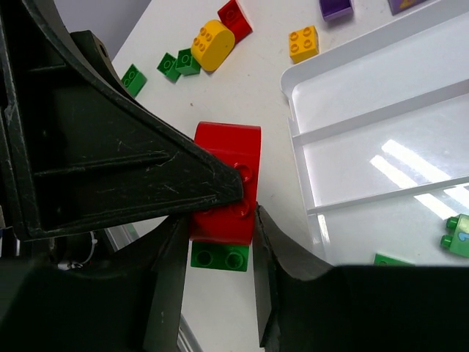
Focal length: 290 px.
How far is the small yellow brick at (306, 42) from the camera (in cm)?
32.9
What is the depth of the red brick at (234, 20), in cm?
40.0
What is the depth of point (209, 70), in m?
0.422
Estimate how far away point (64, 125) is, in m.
0.113
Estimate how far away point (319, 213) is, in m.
0.310
